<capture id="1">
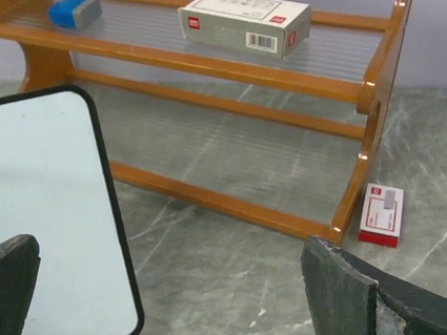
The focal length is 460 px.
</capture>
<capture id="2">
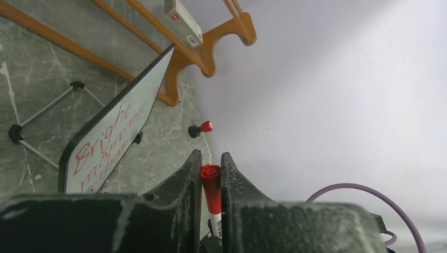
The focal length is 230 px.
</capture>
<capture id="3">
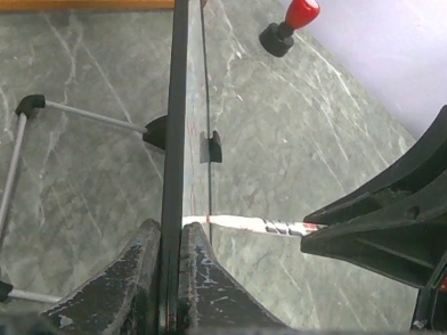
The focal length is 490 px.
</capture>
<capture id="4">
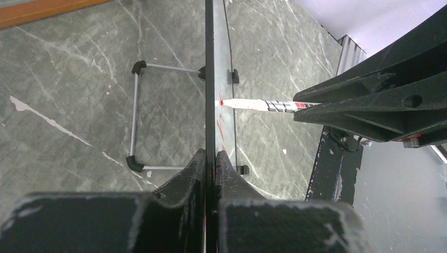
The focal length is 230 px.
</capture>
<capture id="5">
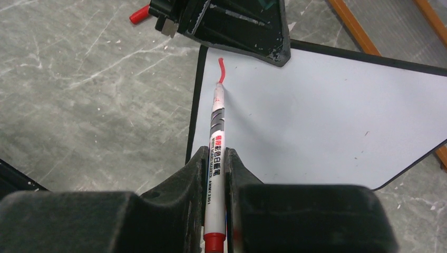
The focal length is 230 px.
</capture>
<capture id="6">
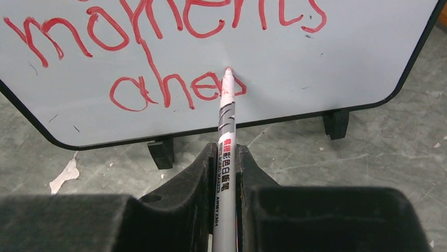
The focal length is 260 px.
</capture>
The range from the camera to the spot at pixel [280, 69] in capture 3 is 62.1 cm.
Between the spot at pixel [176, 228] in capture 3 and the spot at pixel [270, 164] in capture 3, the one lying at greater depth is the spot at pixel [270, 164] in capture 3.
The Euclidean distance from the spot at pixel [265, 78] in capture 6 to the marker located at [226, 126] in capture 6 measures 6.0 cm.
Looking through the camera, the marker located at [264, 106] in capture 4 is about 18.9 cm away.
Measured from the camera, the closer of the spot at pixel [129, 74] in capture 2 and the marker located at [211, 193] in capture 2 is the marker located at [211, 193] in capture 2.
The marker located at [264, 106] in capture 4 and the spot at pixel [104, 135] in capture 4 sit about 20.8 cm from each other.
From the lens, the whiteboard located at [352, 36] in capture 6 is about 16.9 cm away.
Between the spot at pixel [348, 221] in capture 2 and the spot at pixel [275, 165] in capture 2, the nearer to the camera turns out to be the spot at pixel [348, 221] in capture 2.
